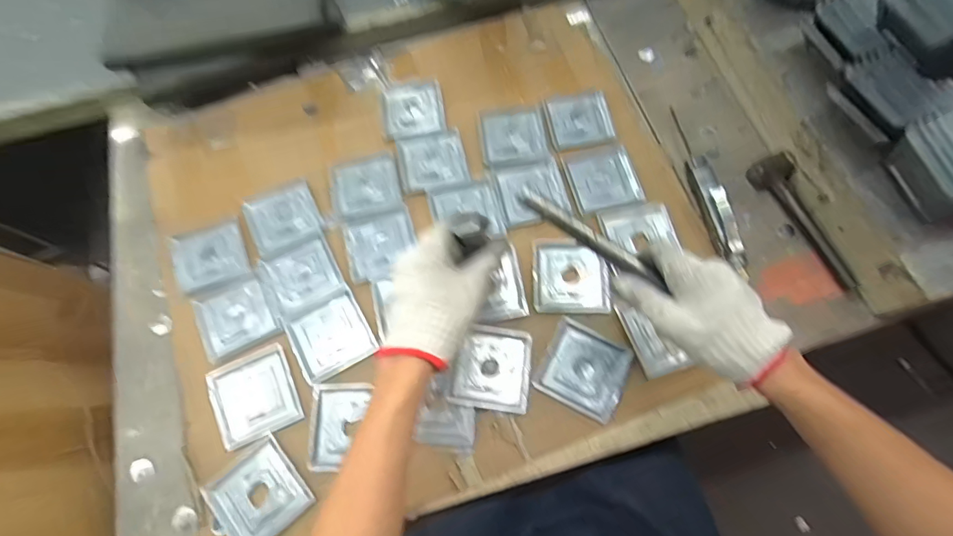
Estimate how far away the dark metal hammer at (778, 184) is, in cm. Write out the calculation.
Edge pixels: (750, 166), (858, 285)
Actual span across the view ≈ 20.7 cm
Span in the image = √((858 − 750)² + (285 − 166)²) = 161 px
Focal length ≈ 450 px
Depth = focal length × actual span ÷ span in the image = 450 × 20.7 ÷ 161 = 57.9 cm
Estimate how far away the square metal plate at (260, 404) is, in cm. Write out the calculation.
Edge pixels: (214, 414), (293, 380)
Actual span across the view ≈ 10.1 cm
Span in the image = √((293 − 214)² + (414 − 380)²) = 86 px
Depth = focal length × actual span ÷ span in the image = 450 × 10.1 ÷ 86 = 52.8 cm
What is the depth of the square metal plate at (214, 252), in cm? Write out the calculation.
Edge pixels: (173, 271), (246, 250)
Actual span across the view ≈ 9.9 cm
Span in the image = √((246 − 173)² + (271 − 250)²) = 76 px
Depth = focal length × actual span ÷ span in the image = 450 × 9.9 ÷ 76 = 58.6 cm
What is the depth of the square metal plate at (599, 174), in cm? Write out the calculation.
Edge pixels: (570, 185), (634, 170)
Actual span across the view ≈ 9.1 cm
Span in the image = √((634 − 570)² + (185 − 170)²) = 66 px
Depth = focal length × actual span ÷ span in the image = 450 × 9.1 ÷ 66 = 62.0 cm
